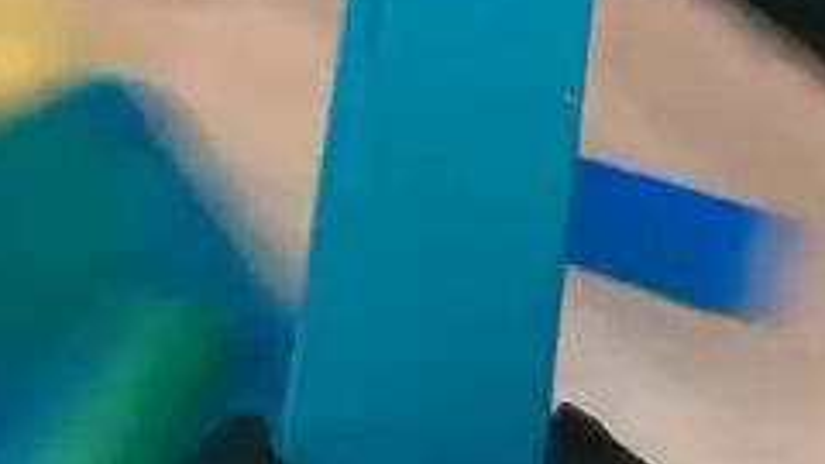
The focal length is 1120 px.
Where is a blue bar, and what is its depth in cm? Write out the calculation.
Location: (445, 190)
Edge pixels: (321, 166), (573, 199)
Apparent size = √((573 - 321)² + (199 - 166)²) = 254 px
Physical size ≈ 2.2 cm
Distance = focal length × physical size / apparent size = 1120 × 2.2 / 254 = 9.7 cm
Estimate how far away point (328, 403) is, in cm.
9.6
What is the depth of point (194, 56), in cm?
33.3
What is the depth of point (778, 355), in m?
0.246
